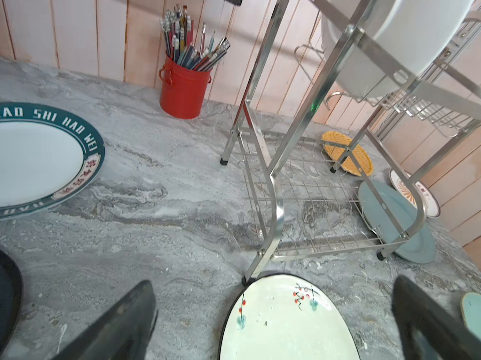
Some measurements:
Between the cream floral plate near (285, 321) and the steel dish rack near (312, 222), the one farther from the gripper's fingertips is the steel dish rack.
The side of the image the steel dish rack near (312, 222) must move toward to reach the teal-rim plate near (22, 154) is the left.
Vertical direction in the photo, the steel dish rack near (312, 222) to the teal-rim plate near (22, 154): up.
